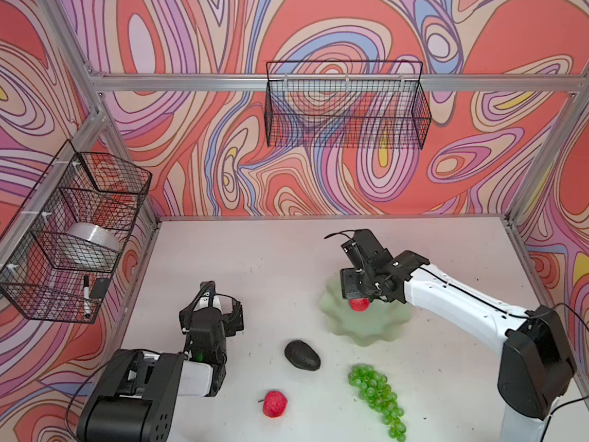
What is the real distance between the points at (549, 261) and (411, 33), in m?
0.738
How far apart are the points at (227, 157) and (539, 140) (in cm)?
90.1
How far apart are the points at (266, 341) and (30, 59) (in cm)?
77.5
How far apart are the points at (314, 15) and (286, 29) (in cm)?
6.9
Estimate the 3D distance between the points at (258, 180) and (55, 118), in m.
0.525
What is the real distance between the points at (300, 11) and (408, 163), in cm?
51.0
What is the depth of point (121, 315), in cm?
105.7
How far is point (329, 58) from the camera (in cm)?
91.2
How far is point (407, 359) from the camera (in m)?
0.950
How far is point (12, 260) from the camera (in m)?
0.641
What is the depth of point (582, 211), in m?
0.956
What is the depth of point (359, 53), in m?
0.903
